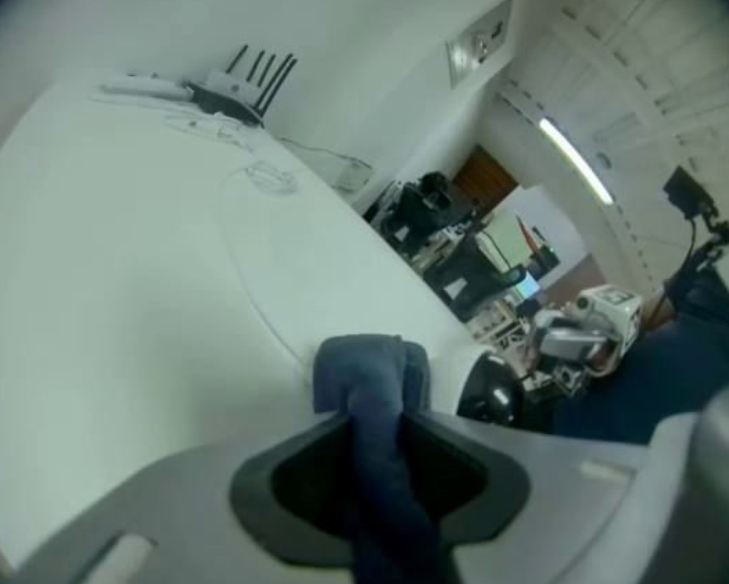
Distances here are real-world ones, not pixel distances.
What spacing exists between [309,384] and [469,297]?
55.37 inches

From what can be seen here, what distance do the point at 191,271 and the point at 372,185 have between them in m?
1.56

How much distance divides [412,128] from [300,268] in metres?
1.45

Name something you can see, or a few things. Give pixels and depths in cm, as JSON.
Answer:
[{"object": "cloth", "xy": [369, 382], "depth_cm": 10.2}]

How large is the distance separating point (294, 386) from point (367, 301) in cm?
14.9

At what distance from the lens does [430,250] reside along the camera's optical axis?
1.85 m

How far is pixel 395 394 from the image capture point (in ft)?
0.33

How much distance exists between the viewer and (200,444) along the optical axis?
7.5 centimetres

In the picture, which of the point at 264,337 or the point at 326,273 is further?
the point at 326,273

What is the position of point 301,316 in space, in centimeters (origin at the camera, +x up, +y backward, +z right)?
(-2.2, -17.9, -5.6)

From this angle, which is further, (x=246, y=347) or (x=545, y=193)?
(x=545, y=193)

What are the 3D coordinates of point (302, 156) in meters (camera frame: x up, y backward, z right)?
(0.640, -0.875, -0.287)

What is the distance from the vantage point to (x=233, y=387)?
107 millimetres

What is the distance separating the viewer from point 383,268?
14.16 inches

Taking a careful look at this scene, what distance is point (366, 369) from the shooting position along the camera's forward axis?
0.346 ft

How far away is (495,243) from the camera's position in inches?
43.17

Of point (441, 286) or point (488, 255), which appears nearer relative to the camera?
point (488, 255)

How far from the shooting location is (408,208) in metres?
1.69
